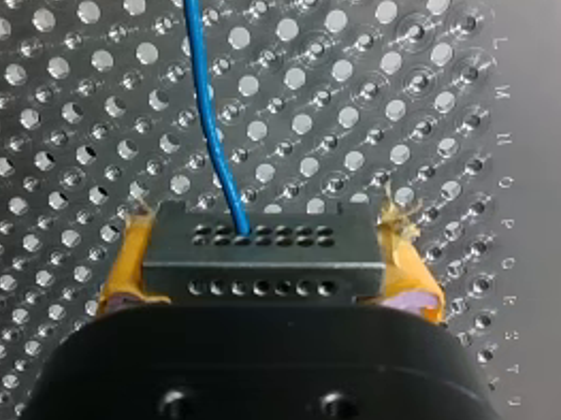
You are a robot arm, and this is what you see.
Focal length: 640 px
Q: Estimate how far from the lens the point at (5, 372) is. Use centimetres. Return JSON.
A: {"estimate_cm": 34.7}
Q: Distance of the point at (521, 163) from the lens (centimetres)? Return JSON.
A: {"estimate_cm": 27.8}
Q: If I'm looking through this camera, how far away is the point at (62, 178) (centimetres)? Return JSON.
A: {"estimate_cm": 29.6}
